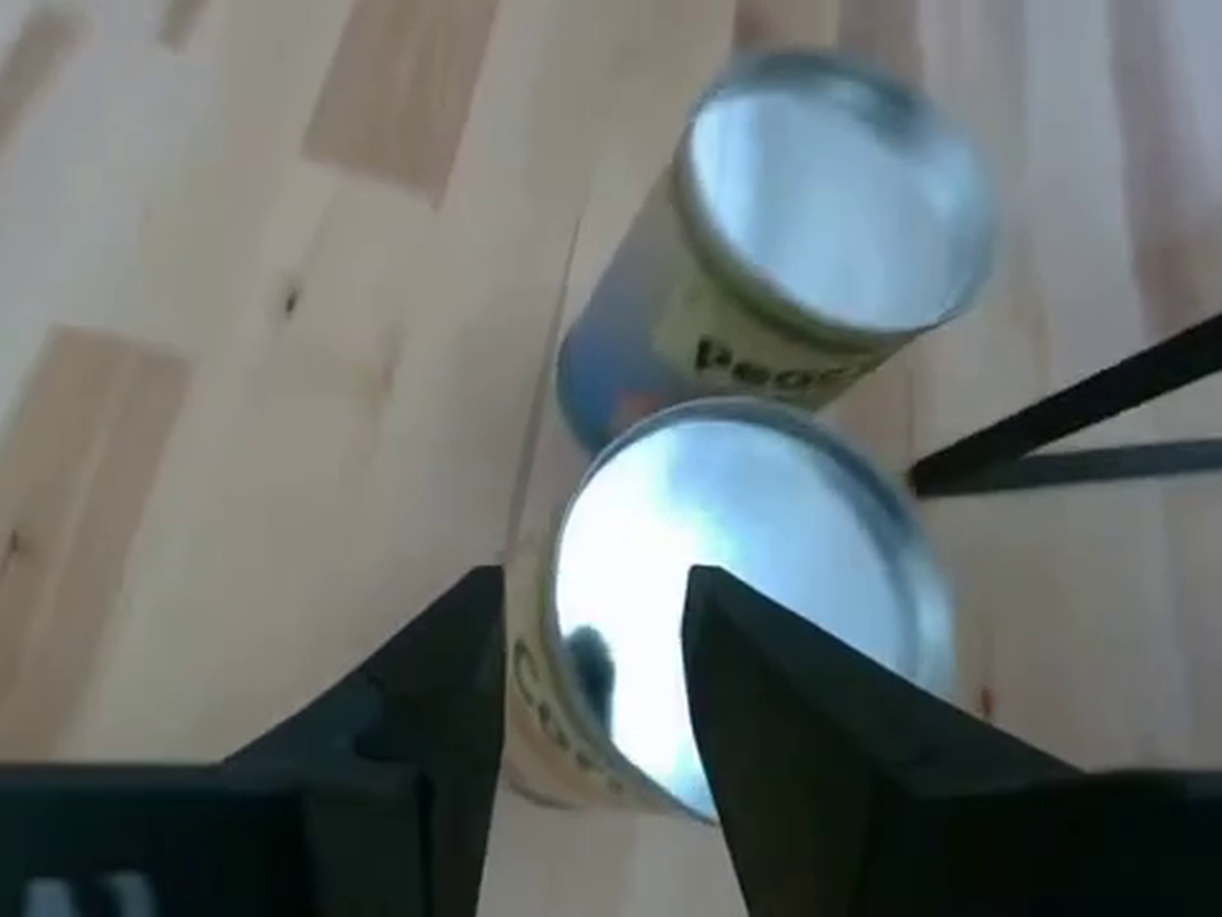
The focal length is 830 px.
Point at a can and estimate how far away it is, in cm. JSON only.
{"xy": [810, 233], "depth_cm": 15.3}
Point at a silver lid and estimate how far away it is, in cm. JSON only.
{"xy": [833, 189], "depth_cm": 15.8}
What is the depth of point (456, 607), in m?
0.089
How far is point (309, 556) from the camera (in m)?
0.207
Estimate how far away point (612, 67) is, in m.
0.291
